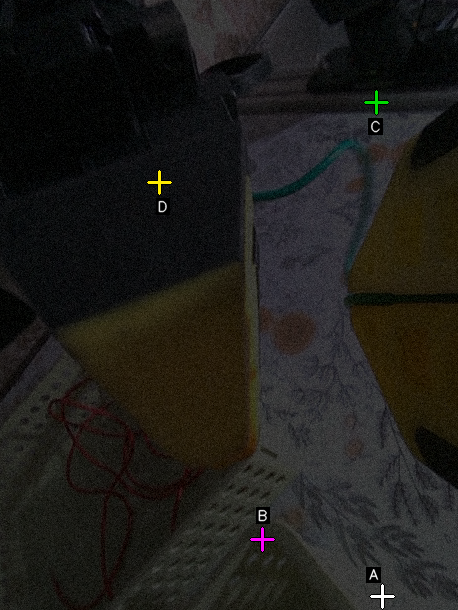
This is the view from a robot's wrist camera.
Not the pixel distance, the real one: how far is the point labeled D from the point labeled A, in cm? around 25.4 cm
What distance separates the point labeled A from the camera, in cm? around 21.5 cm
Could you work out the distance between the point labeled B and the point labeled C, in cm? around 43.2 cm
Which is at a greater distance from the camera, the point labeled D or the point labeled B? the point labeled B
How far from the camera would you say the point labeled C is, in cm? around 42.1 cm
